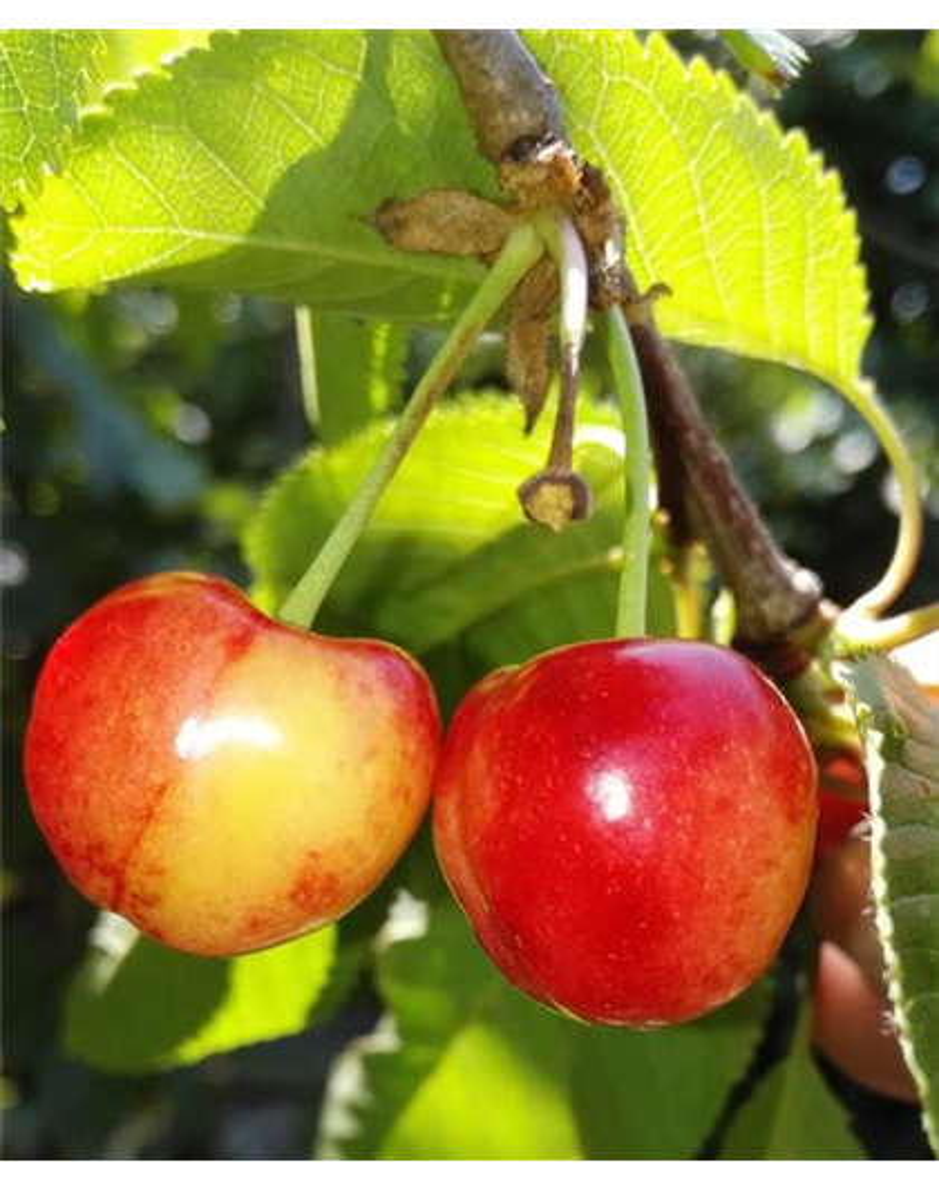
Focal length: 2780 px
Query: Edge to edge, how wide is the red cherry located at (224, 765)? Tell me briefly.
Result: Somewhere near 2.2 centimeters.
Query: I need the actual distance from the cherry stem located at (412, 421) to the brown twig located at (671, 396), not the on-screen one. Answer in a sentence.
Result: The distance is about 2.8 centimeters.
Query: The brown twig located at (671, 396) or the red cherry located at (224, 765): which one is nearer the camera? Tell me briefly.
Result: Closer: the red cherry
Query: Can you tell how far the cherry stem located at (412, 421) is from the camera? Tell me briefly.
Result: 15.9 centimeters from the camera.
